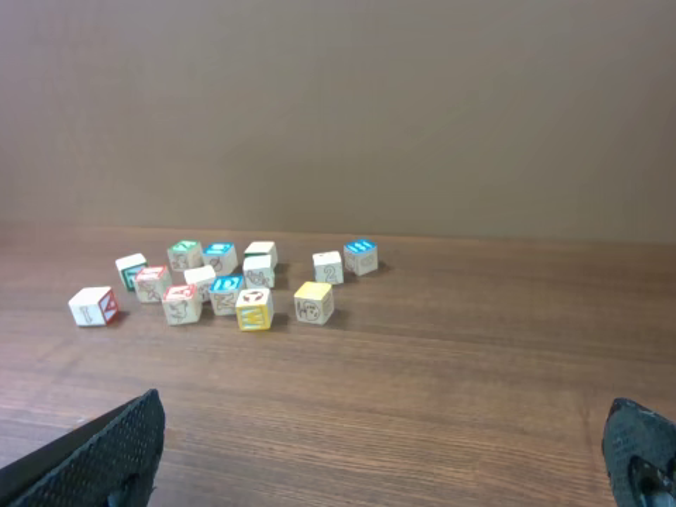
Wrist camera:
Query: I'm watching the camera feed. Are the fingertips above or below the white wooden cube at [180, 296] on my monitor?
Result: below
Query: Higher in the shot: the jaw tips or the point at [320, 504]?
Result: the jaw tips
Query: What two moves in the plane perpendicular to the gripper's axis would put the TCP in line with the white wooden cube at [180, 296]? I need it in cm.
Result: left 20.8cm / down 16.1cm
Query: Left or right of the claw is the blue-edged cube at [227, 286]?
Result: left
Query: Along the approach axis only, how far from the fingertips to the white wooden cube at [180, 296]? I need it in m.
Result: 0.328m
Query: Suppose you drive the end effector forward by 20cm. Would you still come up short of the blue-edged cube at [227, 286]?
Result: yes
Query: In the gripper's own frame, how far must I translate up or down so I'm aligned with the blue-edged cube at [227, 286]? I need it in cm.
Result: down 15.7cm
